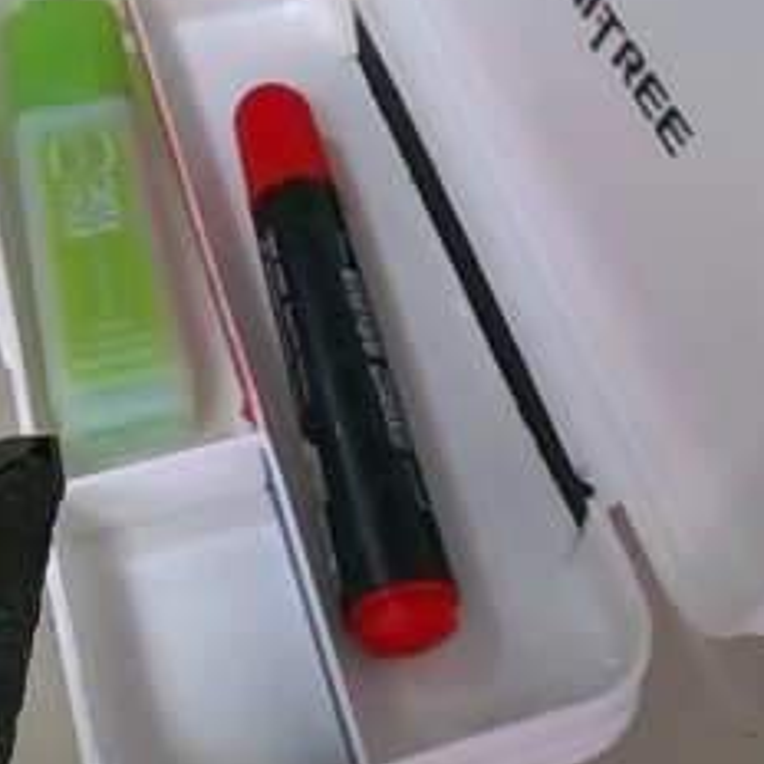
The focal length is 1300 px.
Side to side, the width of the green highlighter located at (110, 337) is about 24 mm.
